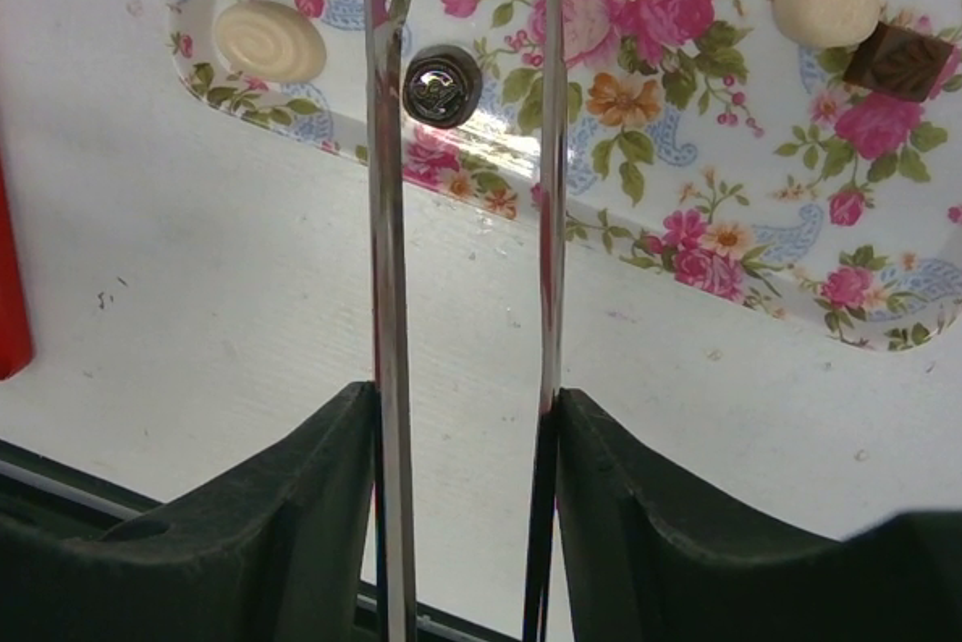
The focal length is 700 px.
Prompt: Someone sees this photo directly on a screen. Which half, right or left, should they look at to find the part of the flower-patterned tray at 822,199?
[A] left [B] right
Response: [B] right

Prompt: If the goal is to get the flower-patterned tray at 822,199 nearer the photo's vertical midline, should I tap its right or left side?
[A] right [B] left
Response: [A] right

